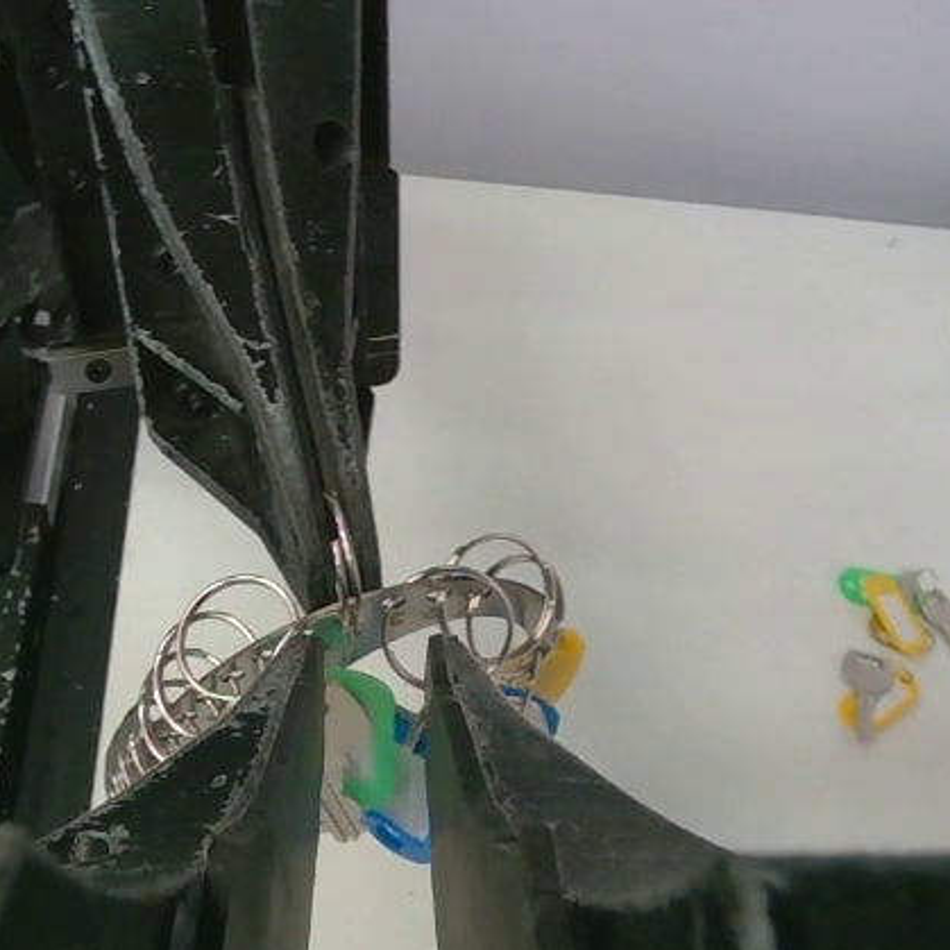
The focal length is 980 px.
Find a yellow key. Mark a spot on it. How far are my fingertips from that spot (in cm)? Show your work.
Where the fingertips would meet: at (372, 657), depth: about 14.9 cm
Yellow key: at (908, 635), depth: about 51.2 cm
Ahead = object depth - fingertip depth = 51.2 - 14.9 = 36.3 cm
Right of the fingertips: about 27.8 cm
Down from the fingertips: about 3.1 cm
Total distance = sqrt(ahead^2 + right^2 + down^2) = sqrt(36.3^2 + 27.8^2 + 3.1^2) = 45.8 cm
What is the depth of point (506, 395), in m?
0.574
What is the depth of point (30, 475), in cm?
49.3
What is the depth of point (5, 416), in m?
0.488
